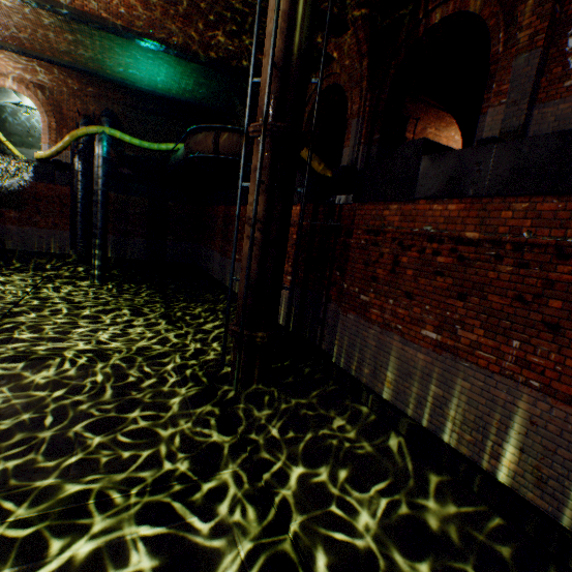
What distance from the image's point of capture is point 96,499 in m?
4.26

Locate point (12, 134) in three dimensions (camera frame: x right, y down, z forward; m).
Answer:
(-20.65, -11.42, 25.74)

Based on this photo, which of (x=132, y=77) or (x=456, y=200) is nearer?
(x=456, y=200)

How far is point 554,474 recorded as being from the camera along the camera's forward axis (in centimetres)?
361

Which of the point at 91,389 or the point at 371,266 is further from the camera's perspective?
the point at 91,389

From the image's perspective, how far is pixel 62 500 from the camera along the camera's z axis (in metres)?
4.19

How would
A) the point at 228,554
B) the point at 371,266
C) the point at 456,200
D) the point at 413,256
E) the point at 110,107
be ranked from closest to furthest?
1. the point at 228,554
2. the point at 456,200
3. the point at 413,256
4. the point at 371,266
5. the point at 110,107

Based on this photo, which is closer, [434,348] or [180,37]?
[434,348]

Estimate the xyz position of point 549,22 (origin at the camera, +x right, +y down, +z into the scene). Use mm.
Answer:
(4584, -4572, 5726)

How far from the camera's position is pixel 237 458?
209 inches

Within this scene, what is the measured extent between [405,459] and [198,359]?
587 cm

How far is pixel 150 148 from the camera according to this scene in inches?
719

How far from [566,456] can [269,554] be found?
350 cm

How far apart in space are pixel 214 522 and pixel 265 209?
5356 millimetres

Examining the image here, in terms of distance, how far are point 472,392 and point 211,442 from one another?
421 cm

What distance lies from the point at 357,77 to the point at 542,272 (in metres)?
8.92

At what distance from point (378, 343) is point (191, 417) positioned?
386 cm

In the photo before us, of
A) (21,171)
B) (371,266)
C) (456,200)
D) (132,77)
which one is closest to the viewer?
(456,200)

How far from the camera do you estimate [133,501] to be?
14.1ft

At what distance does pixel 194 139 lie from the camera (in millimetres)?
13375

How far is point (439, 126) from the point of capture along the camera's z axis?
16.2 m

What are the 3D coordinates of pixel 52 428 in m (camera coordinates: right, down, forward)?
(-4.04, 2.47, 5.77)

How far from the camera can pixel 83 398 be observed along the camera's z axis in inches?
267
